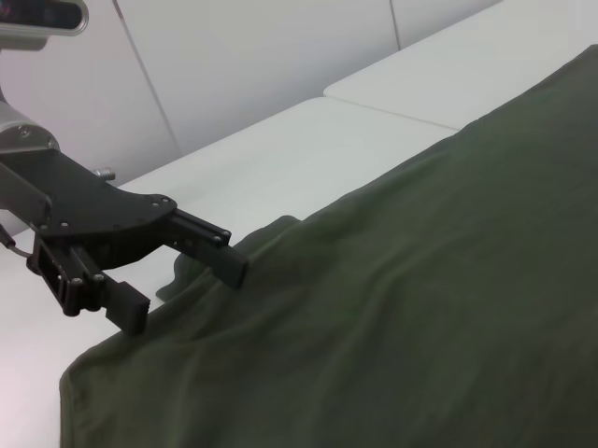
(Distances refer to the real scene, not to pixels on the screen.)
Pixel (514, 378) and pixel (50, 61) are 27.4 in apart.
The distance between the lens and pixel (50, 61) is 29.6 in.
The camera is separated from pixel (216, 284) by 18.0 in.
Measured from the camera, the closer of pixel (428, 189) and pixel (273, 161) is pixel (428, 189).
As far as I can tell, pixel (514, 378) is 12.2 in from the camera.
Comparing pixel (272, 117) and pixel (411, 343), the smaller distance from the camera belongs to pixel (411, 343).
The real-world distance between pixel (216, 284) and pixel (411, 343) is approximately 6.9 in.
